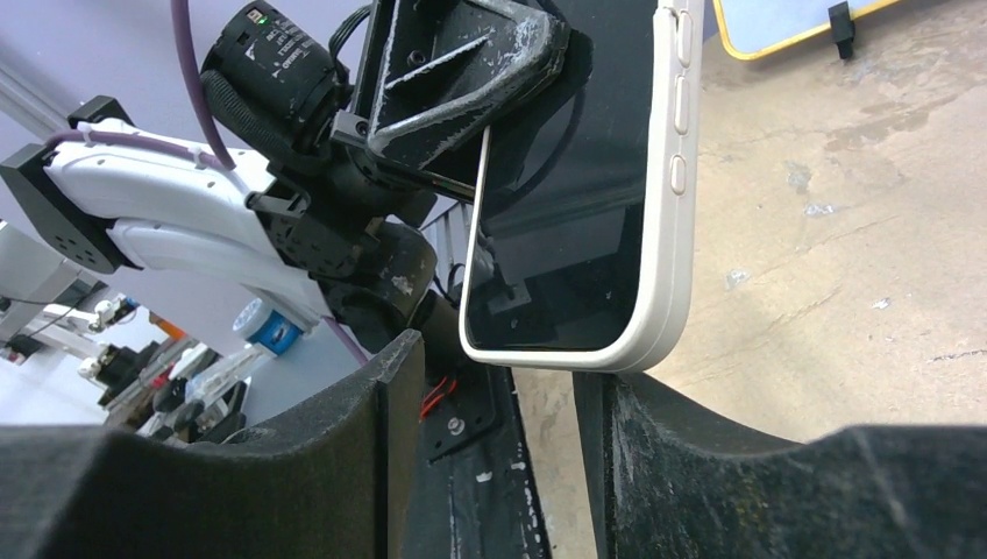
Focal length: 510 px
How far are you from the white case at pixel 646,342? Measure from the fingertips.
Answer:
Roughly 67 millimeters.
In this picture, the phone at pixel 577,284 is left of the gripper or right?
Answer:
Right.
